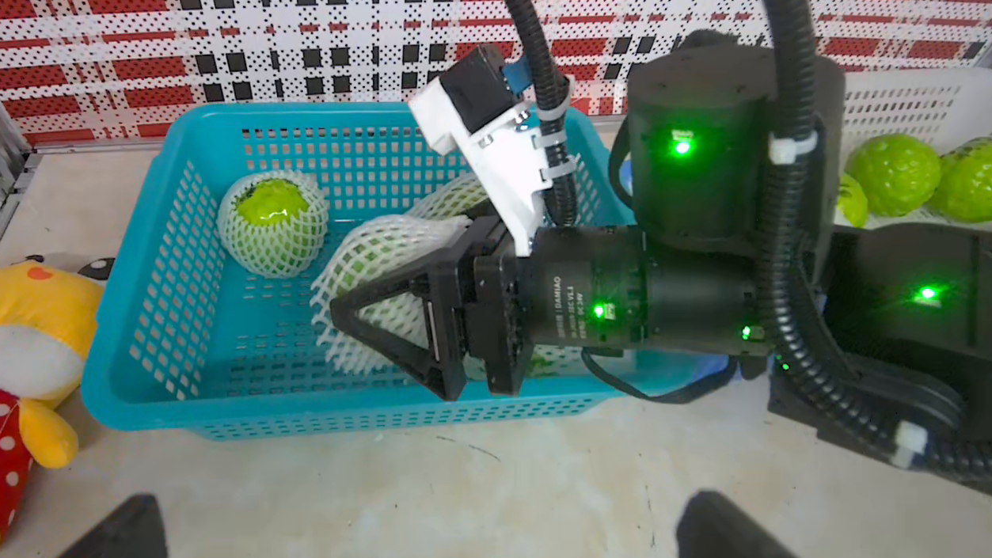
**Lateral shift needed to align the end effector with the teal basket near (209, 360)?
A) 15.8 centimeters right
B) 15.8 centimeters left**
B

**Along the direction of approach, how far does the teal basket near (209, 360) lie ahead of the tips?
A) 35.2 centimeters
B) 24.9 centimeters**
B

